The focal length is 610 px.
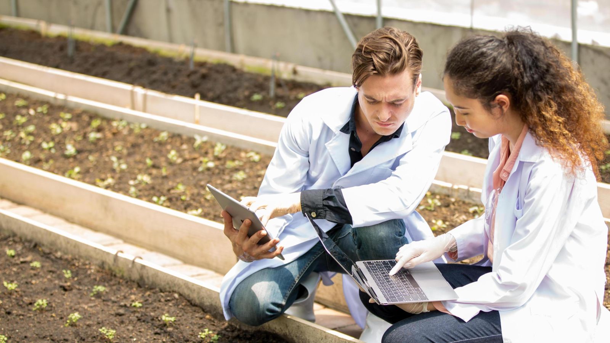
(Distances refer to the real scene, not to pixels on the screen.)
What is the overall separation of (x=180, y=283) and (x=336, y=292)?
80 centimetres

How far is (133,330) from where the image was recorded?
2.87 meters

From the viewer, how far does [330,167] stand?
2648mm

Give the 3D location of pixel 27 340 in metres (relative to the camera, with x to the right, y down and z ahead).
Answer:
(-1.26, 0.77, 2.77)

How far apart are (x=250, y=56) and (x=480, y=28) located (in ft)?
9.54

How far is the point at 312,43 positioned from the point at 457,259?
4.90 metres

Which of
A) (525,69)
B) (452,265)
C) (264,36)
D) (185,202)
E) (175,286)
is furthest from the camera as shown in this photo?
(264,36)

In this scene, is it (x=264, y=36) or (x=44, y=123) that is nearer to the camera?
(x=44, y=123)

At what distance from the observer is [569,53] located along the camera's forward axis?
530 cm

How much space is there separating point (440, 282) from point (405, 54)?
863 millimetres

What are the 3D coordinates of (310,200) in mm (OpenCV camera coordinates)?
(21, 115, 2432)

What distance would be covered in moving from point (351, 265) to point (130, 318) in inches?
48.4

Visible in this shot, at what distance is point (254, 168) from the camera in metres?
4.39

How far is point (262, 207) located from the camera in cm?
243

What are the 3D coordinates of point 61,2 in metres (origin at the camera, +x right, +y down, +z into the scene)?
(-3.74, -2.60, 9.33)

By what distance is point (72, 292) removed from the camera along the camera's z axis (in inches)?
126

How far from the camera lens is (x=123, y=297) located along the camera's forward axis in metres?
3.14

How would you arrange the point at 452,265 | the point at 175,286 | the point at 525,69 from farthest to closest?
the point at 175,286
the point at 452,265
the point at 525,69

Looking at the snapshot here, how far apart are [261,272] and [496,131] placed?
1.19m

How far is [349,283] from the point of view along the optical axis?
283cm

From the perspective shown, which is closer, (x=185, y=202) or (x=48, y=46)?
(x=185, y=202)

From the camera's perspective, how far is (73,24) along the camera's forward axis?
364 inches

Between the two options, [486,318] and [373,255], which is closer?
[486,318]
